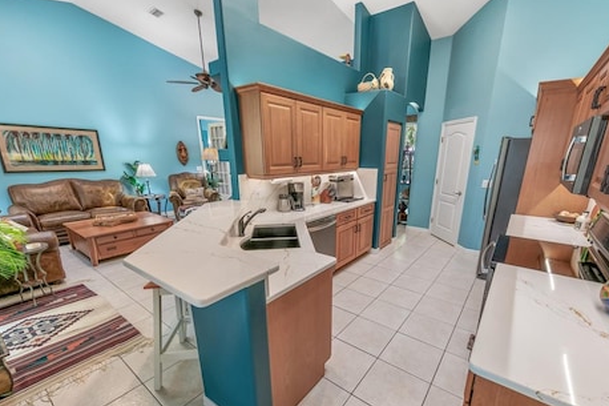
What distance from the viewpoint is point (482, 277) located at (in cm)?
303

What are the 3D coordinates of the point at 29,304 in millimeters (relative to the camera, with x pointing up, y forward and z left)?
(-1077, 2897, 2774)

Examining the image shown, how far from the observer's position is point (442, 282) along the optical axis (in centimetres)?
304

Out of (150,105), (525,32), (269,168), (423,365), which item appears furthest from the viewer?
(150,105)

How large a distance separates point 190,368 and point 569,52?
493 cm

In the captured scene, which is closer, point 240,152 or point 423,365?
point 423,365

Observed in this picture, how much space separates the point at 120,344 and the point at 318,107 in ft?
9.60

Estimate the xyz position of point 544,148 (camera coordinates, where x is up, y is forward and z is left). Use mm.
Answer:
(439, 2187, -2053)

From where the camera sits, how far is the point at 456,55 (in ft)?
14.3

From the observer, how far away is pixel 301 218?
2.73 m

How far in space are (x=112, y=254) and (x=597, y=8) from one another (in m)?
6.46

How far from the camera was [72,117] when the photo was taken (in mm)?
5527

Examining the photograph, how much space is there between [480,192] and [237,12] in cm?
372

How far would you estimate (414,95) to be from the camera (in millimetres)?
4364

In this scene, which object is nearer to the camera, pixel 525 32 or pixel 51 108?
pixel 525 32

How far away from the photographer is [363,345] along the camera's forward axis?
205cm

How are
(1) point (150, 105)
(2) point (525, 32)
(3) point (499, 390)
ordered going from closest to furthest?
(3) point (499, 390)
(2) point (525, 32)
(1) point (150, 105)

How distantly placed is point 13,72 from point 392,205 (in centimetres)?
645

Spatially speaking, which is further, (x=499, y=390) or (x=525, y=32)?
(x=525, y=32)

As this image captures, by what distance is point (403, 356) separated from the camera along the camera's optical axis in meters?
1.91

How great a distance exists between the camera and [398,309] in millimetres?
2524

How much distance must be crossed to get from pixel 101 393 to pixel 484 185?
15.0ft

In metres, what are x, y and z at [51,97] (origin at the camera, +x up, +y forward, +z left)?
(1.73, 5.32, 4.31)
